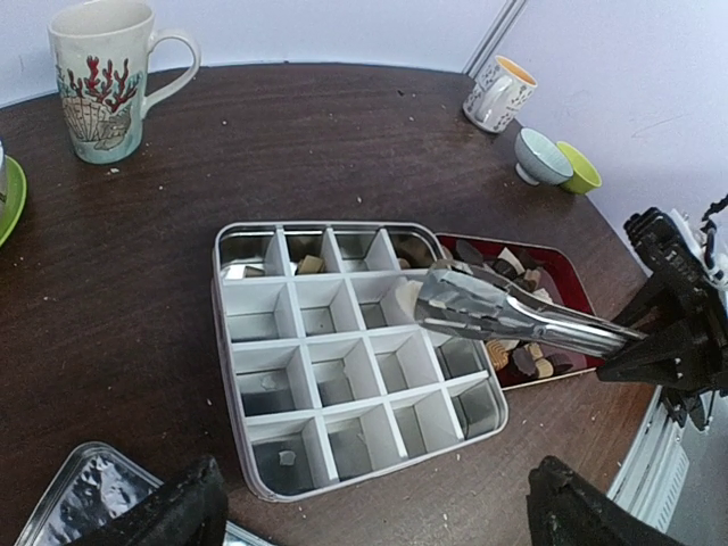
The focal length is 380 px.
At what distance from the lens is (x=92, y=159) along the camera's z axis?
28.5 cm

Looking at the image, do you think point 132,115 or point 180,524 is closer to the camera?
point 180,524

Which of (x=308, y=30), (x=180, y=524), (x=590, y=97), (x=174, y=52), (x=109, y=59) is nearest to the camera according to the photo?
(x=180, y=524)

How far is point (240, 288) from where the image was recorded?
0.239 m

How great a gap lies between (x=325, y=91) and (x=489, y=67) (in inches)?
11.26

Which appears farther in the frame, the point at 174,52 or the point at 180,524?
the point at 174,52

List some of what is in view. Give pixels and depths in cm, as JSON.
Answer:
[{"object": "patterned mug", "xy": [101, 74], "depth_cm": 21.7}]

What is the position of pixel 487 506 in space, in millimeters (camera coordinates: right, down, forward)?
(93, 182, 268)

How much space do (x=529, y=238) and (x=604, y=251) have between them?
0.673ft

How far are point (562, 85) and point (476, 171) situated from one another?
0.395 meters

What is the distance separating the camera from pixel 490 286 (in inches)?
8.90

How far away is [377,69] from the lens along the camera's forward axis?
598 millimetres

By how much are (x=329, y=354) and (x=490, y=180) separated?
15.43 inches

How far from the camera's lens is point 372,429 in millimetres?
248

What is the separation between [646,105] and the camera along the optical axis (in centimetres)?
55.5

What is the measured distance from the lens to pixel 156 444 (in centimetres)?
20.6

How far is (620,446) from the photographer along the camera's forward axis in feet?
1.175

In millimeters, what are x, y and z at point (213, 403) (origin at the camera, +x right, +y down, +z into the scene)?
(-109, 81, 237)
